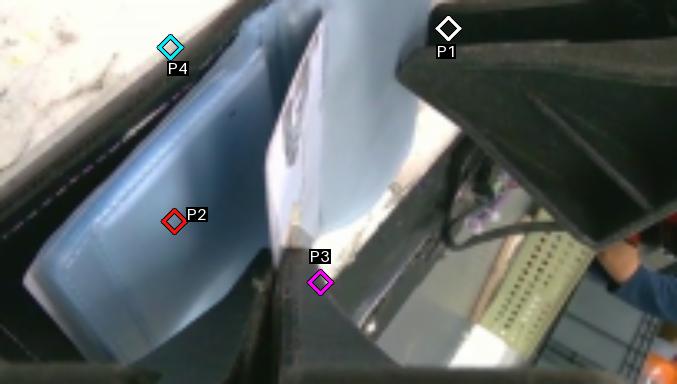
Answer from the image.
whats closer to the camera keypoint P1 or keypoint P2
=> keypoint P2
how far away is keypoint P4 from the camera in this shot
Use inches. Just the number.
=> 4.5
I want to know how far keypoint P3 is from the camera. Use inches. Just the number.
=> 4.7
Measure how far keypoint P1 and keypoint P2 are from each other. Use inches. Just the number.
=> 4.6
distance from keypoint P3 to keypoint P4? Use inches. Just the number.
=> 2.1
